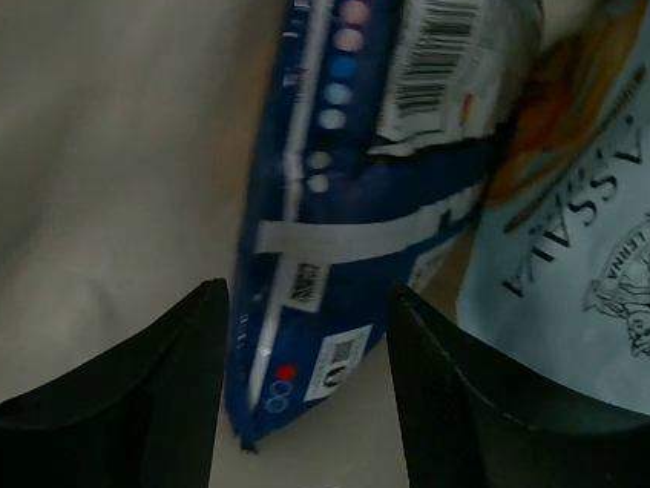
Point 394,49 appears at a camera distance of 0.159 metres.
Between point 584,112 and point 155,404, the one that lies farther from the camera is point 584,112.
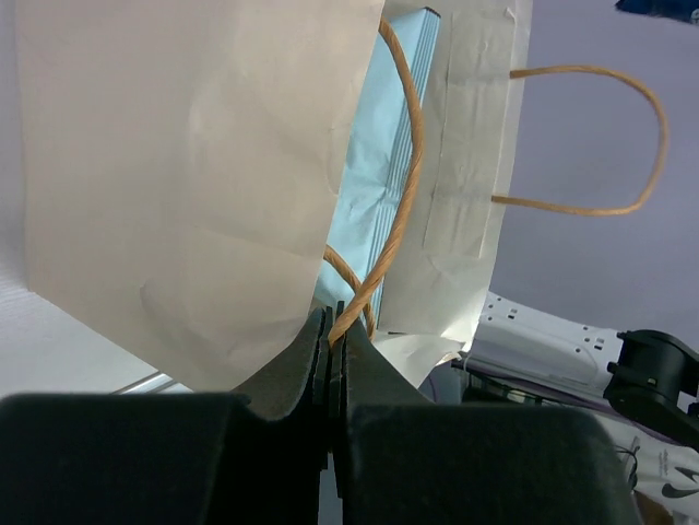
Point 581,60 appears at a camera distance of 0.687 metres.
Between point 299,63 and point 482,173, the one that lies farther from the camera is point 482,173.
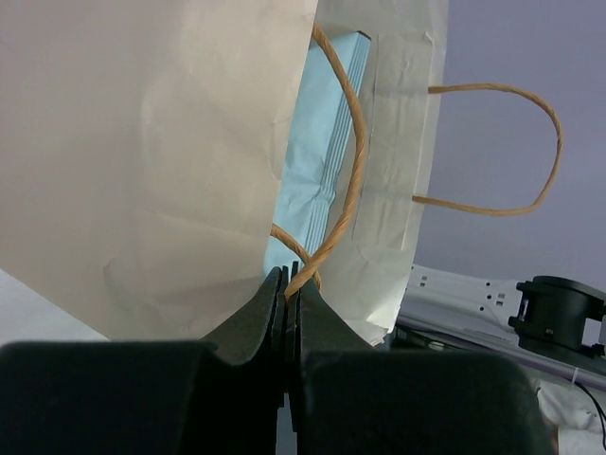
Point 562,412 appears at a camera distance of 0.707 metres.
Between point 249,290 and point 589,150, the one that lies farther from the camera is point 589,150.
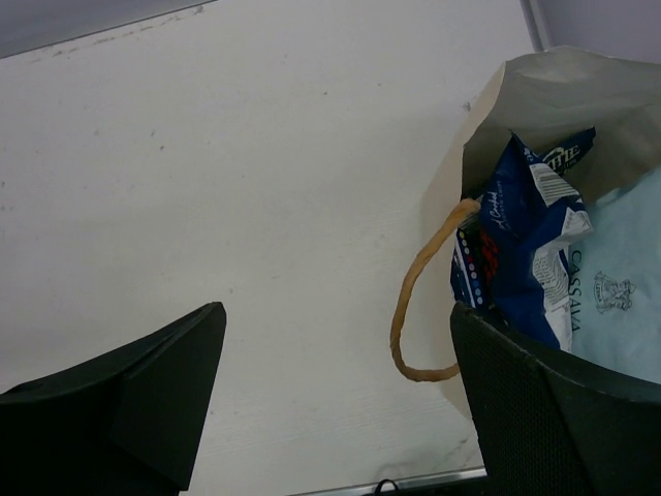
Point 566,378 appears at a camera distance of 0.076 metres.
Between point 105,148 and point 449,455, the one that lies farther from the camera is point 105,148.
